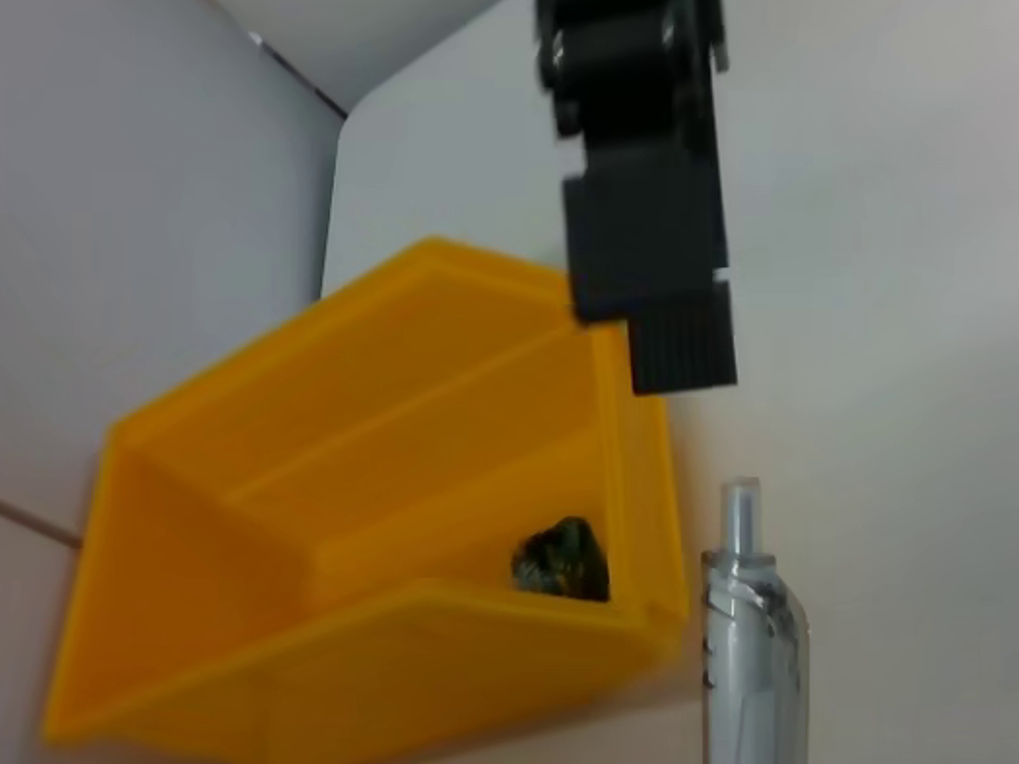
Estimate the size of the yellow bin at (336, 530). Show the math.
True span ≈ 23.3 cm
Edge pixels: (74, 593), (666, 426)
Apparent span = √((666 − 74)² + (593 − 426)²) = 615 px
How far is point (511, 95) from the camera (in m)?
0.636
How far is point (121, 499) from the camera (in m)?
0.486
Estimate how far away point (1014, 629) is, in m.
0.338
